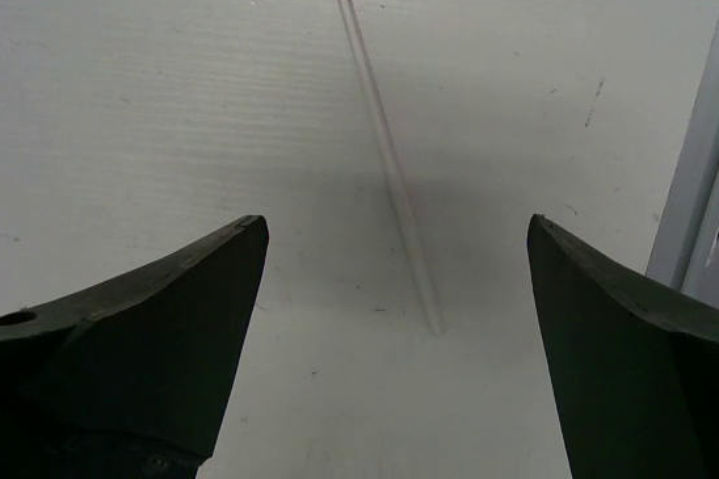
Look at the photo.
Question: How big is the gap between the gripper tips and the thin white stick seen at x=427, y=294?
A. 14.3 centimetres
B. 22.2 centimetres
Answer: A.

